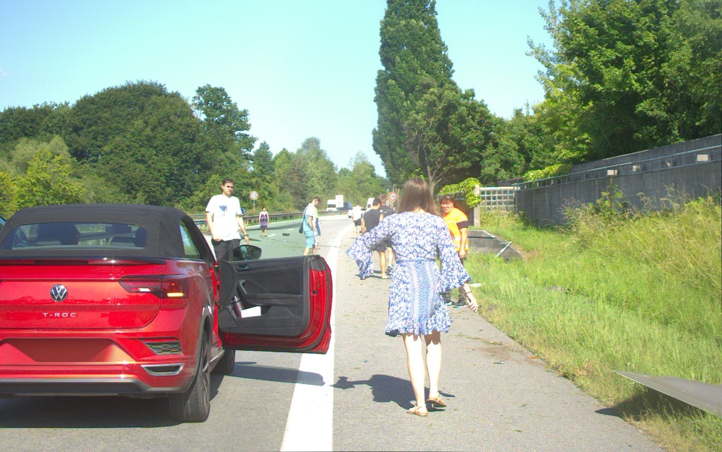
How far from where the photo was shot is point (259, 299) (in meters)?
10.7

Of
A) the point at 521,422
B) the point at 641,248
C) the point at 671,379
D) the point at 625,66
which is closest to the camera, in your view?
the point at 521,422

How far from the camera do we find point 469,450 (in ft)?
26.7

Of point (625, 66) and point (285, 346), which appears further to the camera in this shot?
point (625, 66)

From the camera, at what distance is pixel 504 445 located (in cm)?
828

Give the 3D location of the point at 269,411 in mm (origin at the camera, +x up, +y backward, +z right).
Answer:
(-1407, -9636, -665)

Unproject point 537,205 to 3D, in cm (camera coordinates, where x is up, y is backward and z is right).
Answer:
(55, -4569, 633)

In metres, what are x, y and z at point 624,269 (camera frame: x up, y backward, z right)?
(-0.86, -23.44, 4.83)

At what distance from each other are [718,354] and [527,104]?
1768 inches

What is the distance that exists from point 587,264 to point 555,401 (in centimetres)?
1585

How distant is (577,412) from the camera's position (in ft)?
31.4

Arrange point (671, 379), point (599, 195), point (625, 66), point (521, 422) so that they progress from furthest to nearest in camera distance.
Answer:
1. point (599, 195)
2. point (625, 66)
3. point (671, 379)
4. point (521, 422)

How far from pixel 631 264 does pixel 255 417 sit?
15547 millimetres

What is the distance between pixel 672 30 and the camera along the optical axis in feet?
101

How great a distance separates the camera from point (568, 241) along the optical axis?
34.0 m

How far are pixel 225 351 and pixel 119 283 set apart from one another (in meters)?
1.73

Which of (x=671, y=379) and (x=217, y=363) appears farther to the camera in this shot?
(x=671, y=379)

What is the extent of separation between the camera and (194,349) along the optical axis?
8409 millimetres

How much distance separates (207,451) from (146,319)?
0.97 m

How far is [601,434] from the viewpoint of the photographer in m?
8.70

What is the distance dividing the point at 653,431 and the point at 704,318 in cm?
754

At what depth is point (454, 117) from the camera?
55.9 m

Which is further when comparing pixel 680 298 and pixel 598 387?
pixel 680 298
